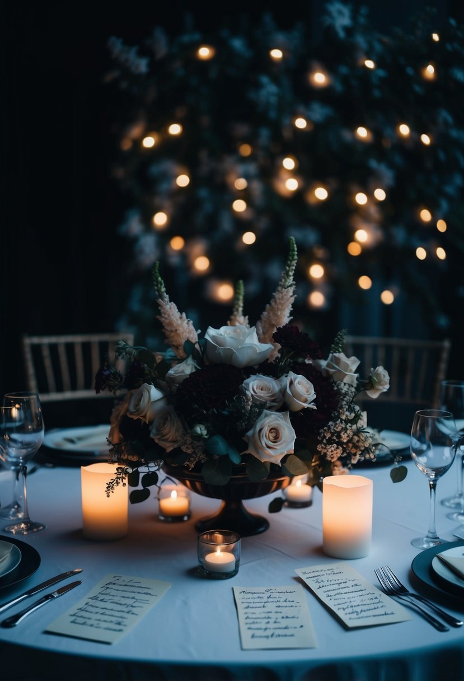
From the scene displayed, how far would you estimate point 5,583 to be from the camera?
90cm

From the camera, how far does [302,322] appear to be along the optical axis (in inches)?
125

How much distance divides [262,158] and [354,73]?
56 centimetres

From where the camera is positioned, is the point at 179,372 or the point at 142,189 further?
the point at 142,189

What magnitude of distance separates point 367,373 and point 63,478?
1774 mm

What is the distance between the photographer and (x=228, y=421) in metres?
1.03

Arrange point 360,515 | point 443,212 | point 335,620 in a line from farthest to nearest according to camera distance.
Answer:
point 443,212 > point 360,515 > point 335,620

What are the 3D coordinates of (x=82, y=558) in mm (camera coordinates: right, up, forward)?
(-240, -350, 1054)

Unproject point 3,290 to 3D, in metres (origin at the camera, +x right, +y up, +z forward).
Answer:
(-1.07, 0.23, 3.08)

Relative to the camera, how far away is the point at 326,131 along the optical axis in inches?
120

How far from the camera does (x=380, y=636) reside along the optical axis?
80cm

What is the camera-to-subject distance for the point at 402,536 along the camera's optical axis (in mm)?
1146

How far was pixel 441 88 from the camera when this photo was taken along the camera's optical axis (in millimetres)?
2963

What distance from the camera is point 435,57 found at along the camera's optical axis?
9.59 ft

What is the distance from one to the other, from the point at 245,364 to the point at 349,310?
7.14 ft

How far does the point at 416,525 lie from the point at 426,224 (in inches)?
83.8

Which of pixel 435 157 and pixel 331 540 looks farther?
pixel 435 157

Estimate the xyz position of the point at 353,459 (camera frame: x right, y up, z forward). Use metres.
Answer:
(0.20, -0.20, 1.10)

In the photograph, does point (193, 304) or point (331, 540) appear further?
point (193, 304)

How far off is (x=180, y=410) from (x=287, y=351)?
22cm

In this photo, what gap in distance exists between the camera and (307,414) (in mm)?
1071

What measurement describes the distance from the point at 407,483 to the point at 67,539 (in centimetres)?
73

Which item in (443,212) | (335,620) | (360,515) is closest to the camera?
(335,620)
